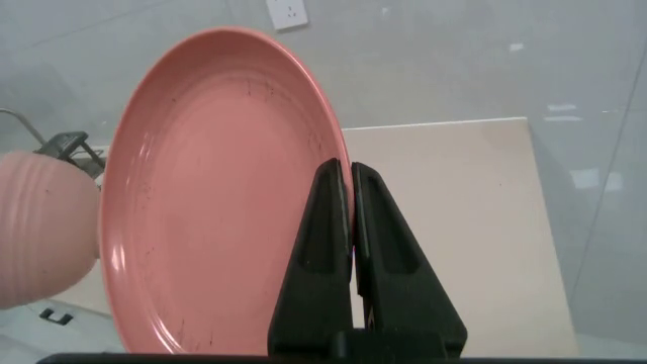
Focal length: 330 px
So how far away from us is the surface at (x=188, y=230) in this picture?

The depth is 204 millimeters.

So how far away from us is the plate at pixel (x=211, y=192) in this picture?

The depth is 198 millimeters.

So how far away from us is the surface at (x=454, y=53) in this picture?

The depth is 638 millimeters.

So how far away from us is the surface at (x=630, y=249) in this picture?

The depth is 740 millimeters.

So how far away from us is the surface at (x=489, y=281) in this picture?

The depth is 450 millimeters.

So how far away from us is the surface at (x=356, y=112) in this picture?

The depth is 806 millimeters.

